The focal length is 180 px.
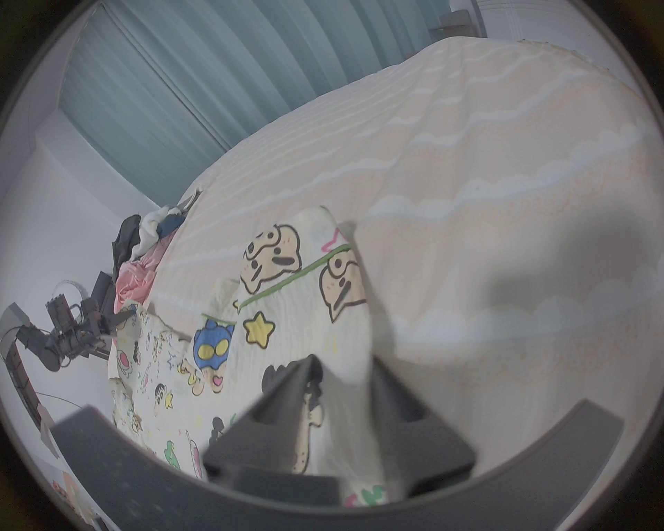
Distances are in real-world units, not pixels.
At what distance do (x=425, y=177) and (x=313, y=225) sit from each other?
0.087 meters

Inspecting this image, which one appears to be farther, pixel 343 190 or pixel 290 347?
pixel 343 190

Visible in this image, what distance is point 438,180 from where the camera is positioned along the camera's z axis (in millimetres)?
104

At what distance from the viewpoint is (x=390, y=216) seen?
0.112 metres

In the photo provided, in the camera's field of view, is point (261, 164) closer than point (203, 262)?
No

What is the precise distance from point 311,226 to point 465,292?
3.60 inches

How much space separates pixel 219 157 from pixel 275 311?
173.6 centimetres

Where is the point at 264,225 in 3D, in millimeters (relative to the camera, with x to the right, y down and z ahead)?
(-77, -45, 194)

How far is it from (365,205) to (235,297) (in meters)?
0.135

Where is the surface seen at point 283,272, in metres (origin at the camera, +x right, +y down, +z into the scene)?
(-0.030, 0.005, 0.108)

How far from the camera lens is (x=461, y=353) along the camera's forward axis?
6.2cm

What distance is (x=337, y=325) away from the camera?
0.083m

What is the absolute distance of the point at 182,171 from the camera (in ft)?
4.318

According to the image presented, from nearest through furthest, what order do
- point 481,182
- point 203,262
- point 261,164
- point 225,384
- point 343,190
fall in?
1. point 481,182
2. point 225,384
3. point 343,190
4. point 203,262
5. point 261,164

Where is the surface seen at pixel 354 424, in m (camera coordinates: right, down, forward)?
(0.010, 0.072, 0.065)

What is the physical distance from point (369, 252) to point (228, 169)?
67.5cm

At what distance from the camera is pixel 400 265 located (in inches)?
3.71

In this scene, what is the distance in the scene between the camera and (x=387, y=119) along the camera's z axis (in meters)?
0.186

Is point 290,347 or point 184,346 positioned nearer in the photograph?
point 290,347

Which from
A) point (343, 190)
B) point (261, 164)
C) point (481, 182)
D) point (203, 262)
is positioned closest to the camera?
point (481, 182)

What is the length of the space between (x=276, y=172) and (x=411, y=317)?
0.293 metres

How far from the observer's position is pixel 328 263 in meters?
0.100

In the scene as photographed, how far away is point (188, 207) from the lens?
55.6 cm
